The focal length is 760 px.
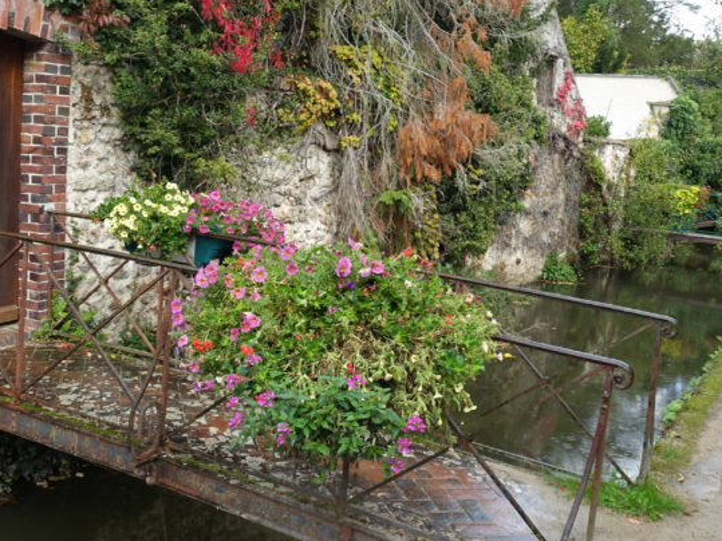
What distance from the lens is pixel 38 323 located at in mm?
5463

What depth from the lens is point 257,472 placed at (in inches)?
146

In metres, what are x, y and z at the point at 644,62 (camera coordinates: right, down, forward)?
(11.38, -8.35, 30.21)

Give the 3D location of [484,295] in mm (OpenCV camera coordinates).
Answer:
(1551, 305, 9675)

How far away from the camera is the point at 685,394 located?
6.35 metres

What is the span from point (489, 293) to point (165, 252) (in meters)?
5.54

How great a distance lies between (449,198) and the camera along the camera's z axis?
10.3 meters

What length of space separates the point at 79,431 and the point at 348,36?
4874 mm

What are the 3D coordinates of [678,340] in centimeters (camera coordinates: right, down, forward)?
(425, 93, 1034)

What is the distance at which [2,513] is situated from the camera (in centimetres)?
494

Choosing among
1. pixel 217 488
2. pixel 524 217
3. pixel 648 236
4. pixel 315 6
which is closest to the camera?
pixel 217 488

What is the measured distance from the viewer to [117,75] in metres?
5.61

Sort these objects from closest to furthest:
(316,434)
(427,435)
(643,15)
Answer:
(316,434)
(427,435)
(643,15)

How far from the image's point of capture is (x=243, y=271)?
344cm

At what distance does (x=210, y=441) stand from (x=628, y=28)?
29942 mm

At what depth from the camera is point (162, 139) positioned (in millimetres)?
5840

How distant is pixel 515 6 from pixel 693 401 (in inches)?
196

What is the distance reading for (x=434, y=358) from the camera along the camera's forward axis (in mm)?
3094

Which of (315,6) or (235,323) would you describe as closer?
(235,323)

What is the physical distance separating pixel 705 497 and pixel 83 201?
4.59 metres

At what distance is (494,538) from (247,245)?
101 inches

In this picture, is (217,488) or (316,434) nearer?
(316,434)

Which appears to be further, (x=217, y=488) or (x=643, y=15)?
(x=643, y=15)
